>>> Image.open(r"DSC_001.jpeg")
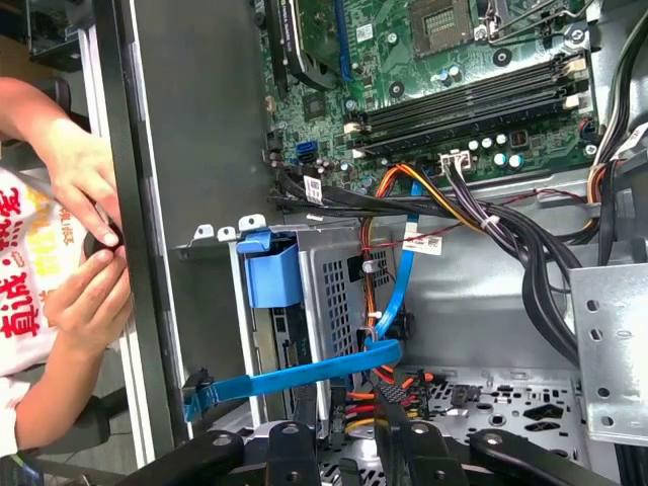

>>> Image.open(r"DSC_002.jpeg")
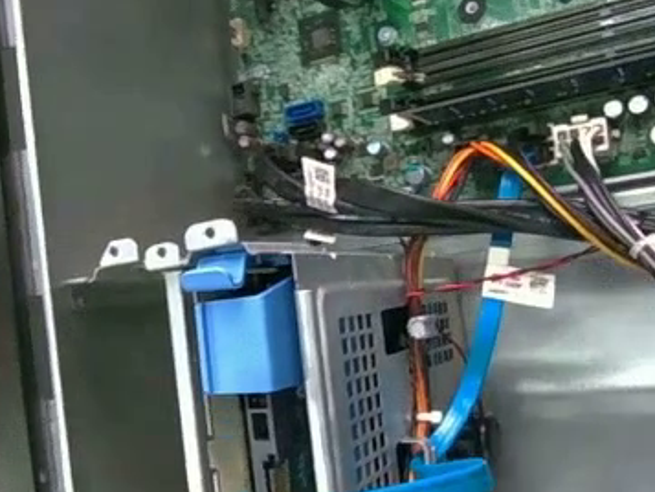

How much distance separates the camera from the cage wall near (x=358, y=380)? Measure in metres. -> 0.222
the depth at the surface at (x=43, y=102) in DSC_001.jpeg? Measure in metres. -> 0.553
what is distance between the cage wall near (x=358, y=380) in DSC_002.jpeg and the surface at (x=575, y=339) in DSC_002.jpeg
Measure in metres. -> 0.128
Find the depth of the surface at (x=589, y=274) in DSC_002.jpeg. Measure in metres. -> 0.306
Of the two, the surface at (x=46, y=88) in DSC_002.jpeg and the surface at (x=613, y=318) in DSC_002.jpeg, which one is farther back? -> surface at (x=613, y=318) in DSC_002.jpeg
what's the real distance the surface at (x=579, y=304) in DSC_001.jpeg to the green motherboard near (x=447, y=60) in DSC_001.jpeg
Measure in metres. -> 0.215
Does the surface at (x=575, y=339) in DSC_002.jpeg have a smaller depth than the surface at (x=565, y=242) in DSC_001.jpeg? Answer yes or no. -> No
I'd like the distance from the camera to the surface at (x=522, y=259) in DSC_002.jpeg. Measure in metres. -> 0.295
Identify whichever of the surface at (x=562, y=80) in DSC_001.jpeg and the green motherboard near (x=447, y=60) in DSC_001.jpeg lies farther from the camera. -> green motherboard near (x=447, y=60) in DSC_001.jpeg
